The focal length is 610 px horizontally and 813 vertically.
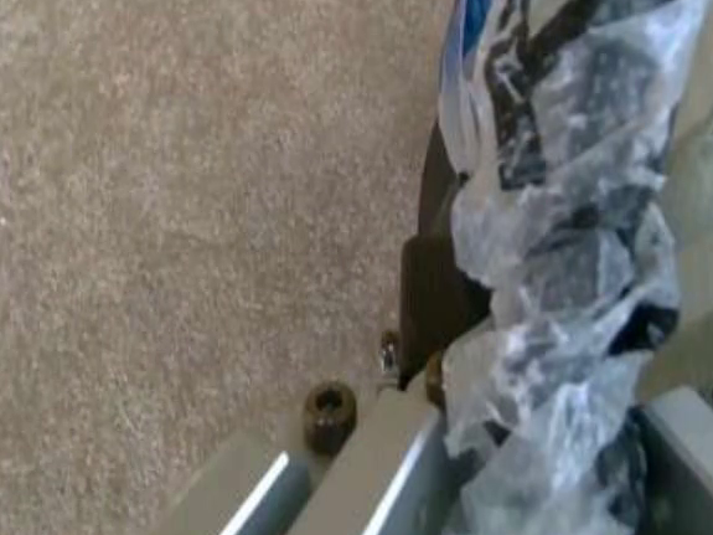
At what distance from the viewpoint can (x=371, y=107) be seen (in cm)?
39.2

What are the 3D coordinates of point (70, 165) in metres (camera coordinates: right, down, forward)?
(-0.176, -0.048, 0.390)

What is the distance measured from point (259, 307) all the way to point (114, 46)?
0.510 feet

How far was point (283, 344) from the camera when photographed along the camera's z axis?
38.4cm

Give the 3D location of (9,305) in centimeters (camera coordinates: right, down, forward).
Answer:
(-20.7, 1.7, 38.4)

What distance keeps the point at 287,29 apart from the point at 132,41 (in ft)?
0.321

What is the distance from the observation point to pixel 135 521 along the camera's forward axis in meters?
0.377

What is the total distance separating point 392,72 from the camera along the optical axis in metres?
0.394

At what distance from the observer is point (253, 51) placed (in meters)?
0.395

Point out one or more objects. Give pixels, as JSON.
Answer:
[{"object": "bunched clear liner bag", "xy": [577, 272]}]

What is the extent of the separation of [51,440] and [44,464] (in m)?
0.011

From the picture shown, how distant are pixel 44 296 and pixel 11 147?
0.238 feet

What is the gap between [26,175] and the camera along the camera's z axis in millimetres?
389

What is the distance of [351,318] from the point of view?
1.262ft

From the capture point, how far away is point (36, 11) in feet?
1.297
